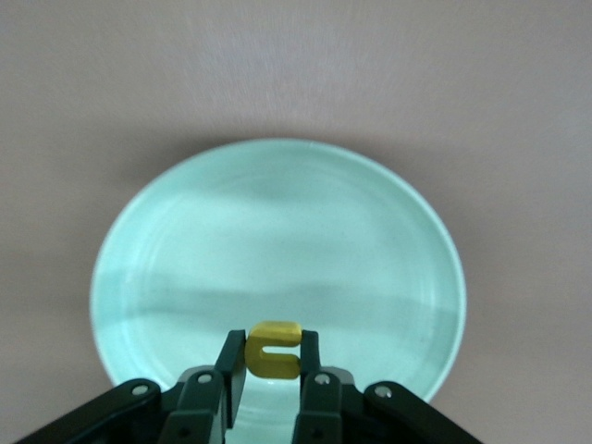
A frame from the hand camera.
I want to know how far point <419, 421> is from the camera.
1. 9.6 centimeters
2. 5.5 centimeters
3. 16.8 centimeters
1. 9.6 centimeters
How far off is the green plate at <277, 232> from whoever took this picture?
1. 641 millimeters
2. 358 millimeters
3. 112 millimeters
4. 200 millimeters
4. 200 millimeters
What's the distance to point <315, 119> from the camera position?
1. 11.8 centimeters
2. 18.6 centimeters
2. 18.6 centimeters
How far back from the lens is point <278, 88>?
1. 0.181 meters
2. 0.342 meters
1. 0.181 meters
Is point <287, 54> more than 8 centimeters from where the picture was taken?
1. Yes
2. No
1. Yes
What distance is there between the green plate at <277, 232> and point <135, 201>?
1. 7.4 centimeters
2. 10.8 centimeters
1. 7.4 centimeters
